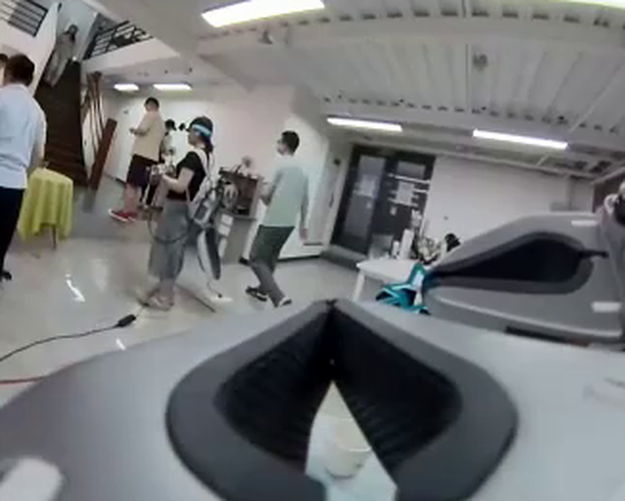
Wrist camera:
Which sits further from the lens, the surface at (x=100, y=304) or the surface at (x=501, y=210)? the surface at (x=501, y=210)
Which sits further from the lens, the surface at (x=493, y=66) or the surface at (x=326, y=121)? the surface at (x=326, y=121)
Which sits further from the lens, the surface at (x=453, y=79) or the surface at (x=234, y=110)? the surface at (x=234, y=110)
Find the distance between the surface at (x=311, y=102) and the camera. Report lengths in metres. 4.16 m
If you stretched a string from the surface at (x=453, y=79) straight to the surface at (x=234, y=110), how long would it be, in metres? 3.33 m
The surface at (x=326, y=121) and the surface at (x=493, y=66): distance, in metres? 2.91 m
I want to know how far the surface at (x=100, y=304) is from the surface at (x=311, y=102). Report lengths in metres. 3.86 m
